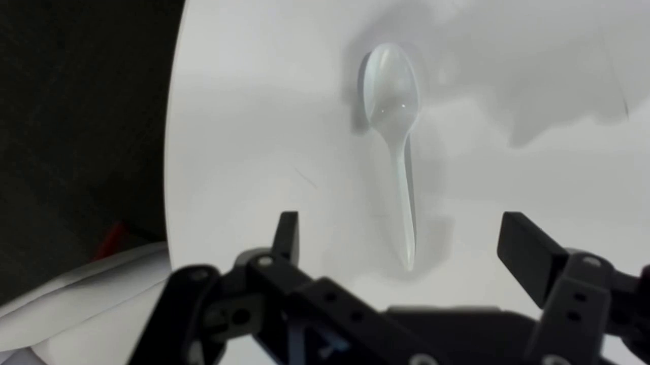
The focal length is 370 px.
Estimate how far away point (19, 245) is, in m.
1.246
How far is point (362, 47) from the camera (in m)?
0.210
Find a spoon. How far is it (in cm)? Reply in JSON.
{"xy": [391, 95], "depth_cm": 21.7}
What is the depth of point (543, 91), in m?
0.207
